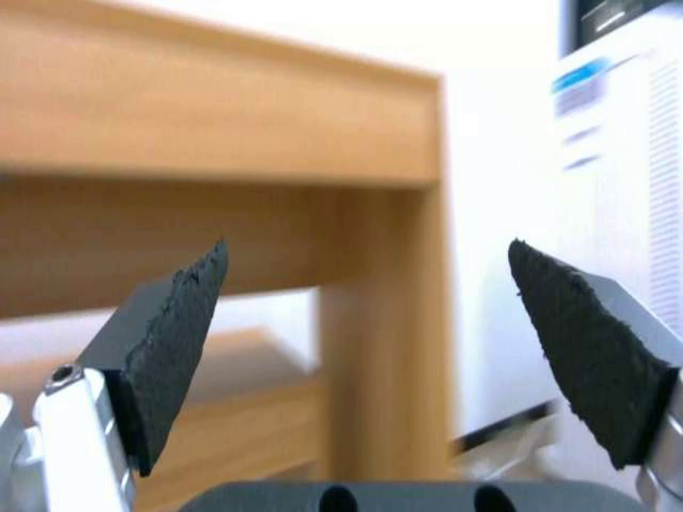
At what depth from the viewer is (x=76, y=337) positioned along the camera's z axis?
2.498 feet
